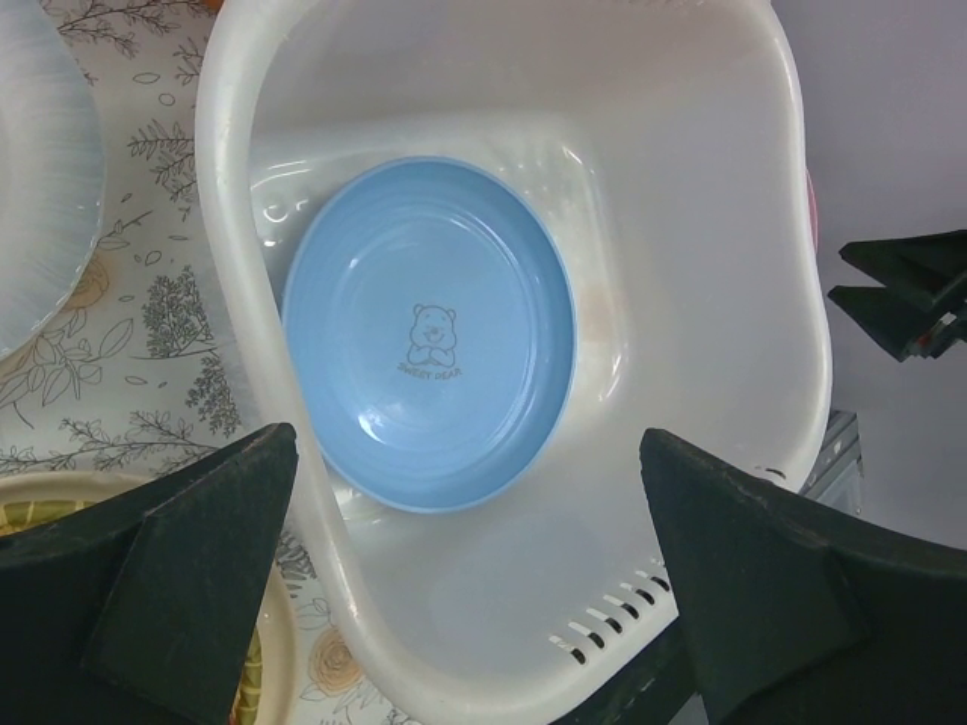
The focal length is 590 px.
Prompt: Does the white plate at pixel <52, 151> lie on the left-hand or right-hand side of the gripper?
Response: left

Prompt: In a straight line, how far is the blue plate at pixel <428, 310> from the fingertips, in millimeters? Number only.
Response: 208

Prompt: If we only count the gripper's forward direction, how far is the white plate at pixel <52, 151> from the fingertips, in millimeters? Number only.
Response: 130

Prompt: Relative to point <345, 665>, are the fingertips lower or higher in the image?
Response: higher

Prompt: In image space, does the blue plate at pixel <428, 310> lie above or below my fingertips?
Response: above

